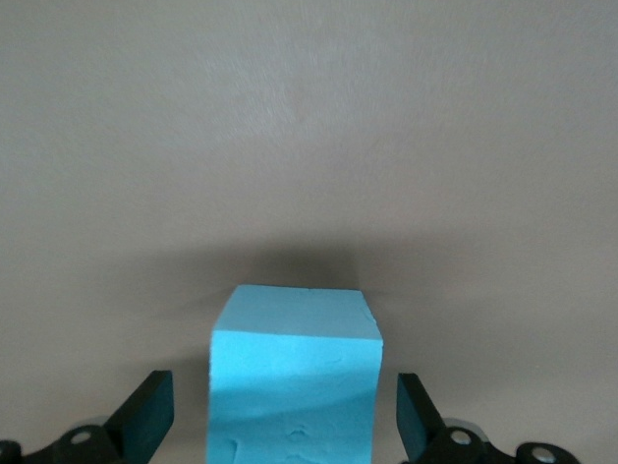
Check whether the spot at pixel (24, 25) lies at a greater depth than the spot at pixel (242, 448).
a: No
b: Yes
Answer: b
